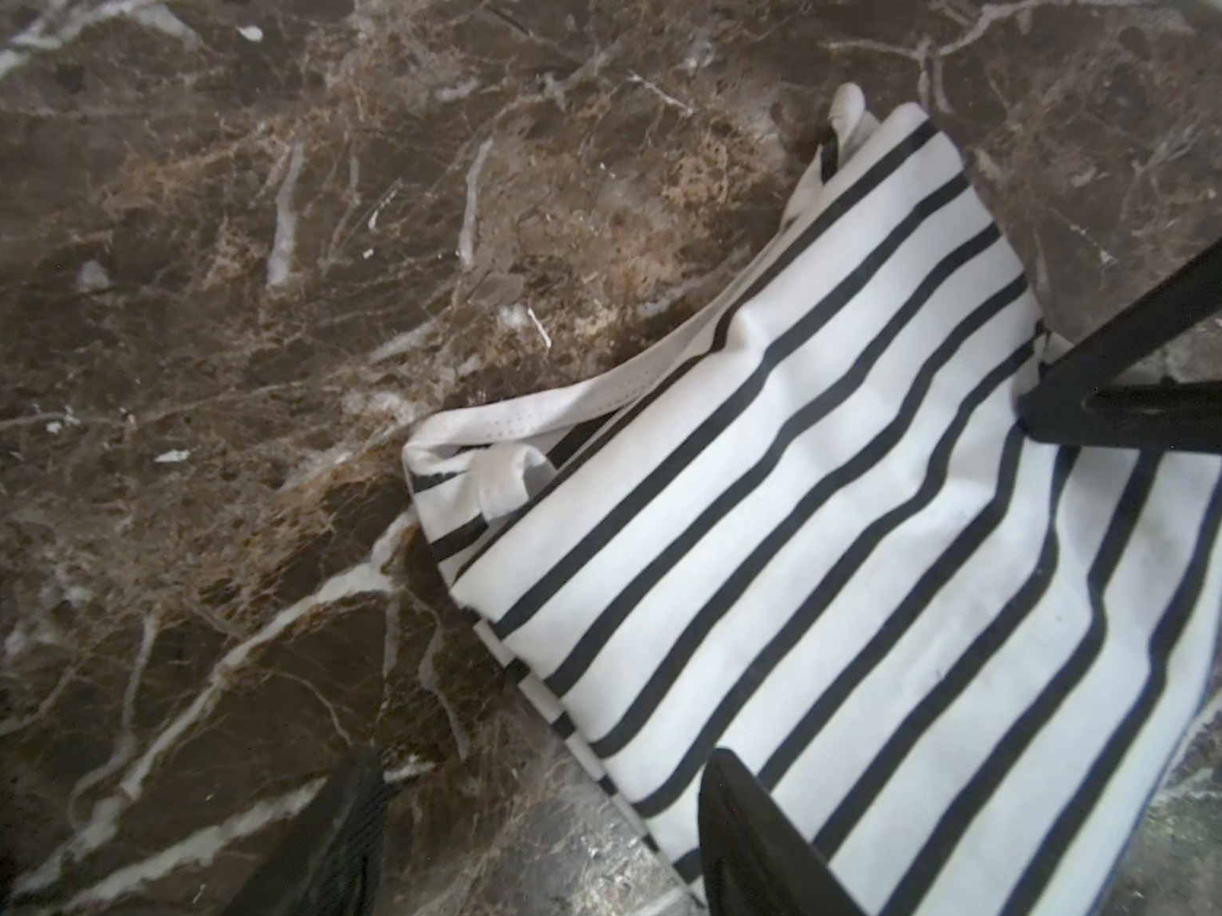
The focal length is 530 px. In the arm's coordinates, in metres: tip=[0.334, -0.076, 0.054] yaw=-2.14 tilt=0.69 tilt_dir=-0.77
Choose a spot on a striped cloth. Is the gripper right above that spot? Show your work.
Striped cloth: pixel (766, 546)
Spot straight below the gripper: (512, 716)
Error right in the image ~ 0.065 m
Error up in the image ~ 0.041 m
Image right, in the arm's axes = (cos(yaw), sin(yaw)) = (cos(-2.14), sin(-2.14)) = (-0.539, -0.842)
Image up, in the arm's axes = (-sin(yaw), cos(yaw)) = (0.842, -0.539)
Move = error right * image right + error up * image up = 0.065 * (-0.539, -0.842) + 0.041 * (0.842, -0.539) = (-0.001, -0.077) m
Target = tip + move = (0.334, -0.076) + (-0.001, -0.077) = (0.333, -0.153) m
Distance to move = sqrt((-0.001)**2 + (-0.077)**2) = 0.077 m
Lined up (within 0.02 m)? 0.077 >= 0.02, so no
